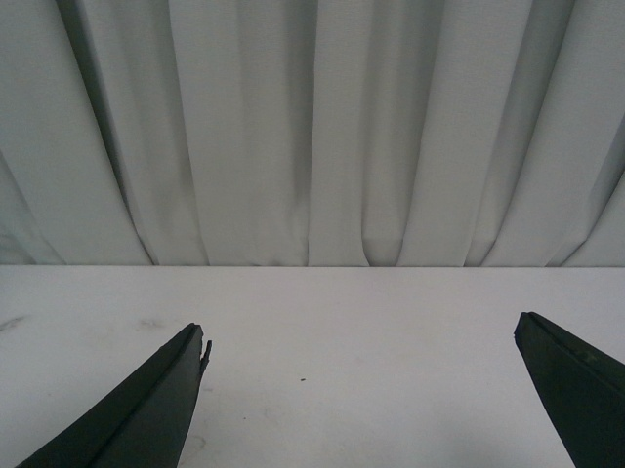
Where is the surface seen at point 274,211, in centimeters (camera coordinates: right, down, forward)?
(-4.9, -3.5, 49.8)

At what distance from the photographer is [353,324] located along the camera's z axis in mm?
472

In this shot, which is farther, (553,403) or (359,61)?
(359,61)

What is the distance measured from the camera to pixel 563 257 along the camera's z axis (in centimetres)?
55.9

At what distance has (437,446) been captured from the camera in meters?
0.340

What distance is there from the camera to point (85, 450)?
2.39 inches

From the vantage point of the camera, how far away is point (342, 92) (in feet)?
1.297

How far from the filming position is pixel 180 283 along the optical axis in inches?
21.27

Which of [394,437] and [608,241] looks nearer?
[394,437]

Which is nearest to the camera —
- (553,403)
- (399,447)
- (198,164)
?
(553,403)

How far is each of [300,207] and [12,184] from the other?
0.368 m

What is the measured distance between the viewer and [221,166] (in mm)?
451

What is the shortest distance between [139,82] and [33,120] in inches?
5.34

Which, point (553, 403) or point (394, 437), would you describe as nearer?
point (553, 403)

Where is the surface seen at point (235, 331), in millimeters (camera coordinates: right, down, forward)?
(-92, 110, 463)

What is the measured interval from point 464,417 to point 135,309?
0.401 meters

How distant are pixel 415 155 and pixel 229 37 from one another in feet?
0.781

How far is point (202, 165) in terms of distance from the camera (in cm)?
45.0

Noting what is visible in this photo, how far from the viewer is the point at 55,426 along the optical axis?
1.187 feet

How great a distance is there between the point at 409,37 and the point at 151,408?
1.341 ft

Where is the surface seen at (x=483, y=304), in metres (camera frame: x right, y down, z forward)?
(0.221, 0.085, 0.500)

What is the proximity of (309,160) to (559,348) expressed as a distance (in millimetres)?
398

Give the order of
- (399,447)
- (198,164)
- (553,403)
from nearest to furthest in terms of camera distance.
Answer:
(553,403) → (399,447) → (198,164)
